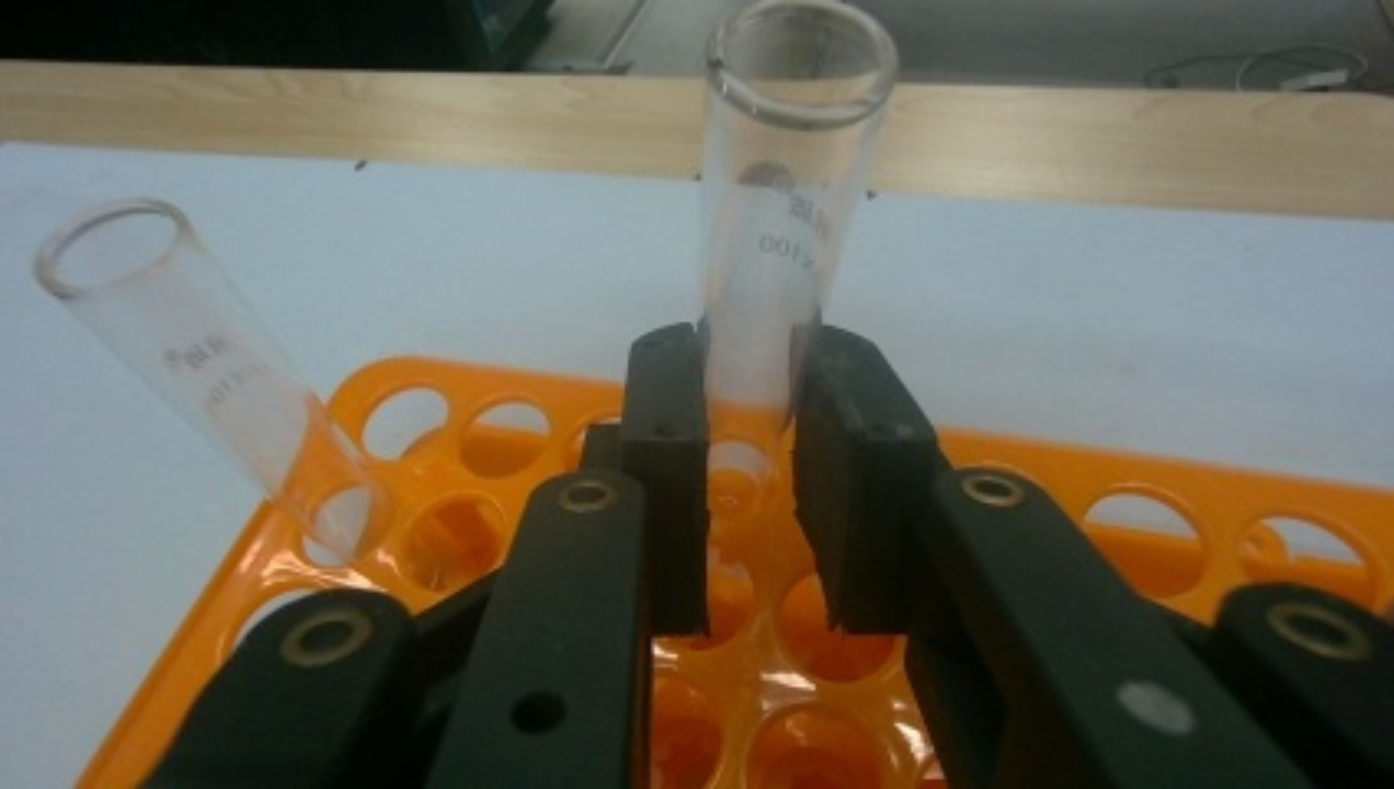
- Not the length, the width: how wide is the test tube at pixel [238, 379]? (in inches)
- 0.6in wide.
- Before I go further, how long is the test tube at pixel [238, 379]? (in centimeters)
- 6.5cm, roughly.
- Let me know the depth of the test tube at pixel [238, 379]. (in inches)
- About 3.6in from the camera.
